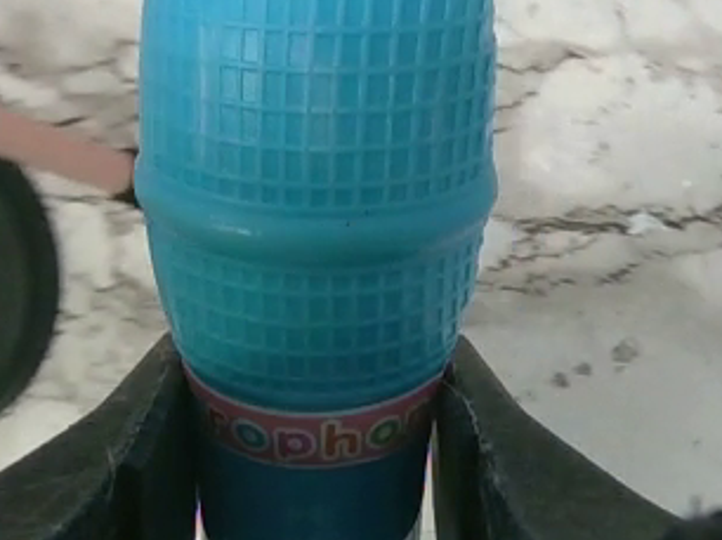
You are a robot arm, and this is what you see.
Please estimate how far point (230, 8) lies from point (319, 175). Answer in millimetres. 19 mm.
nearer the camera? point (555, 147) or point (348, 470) Point (348, 470).
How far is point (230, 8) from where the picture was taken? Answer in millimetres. 91 mm.
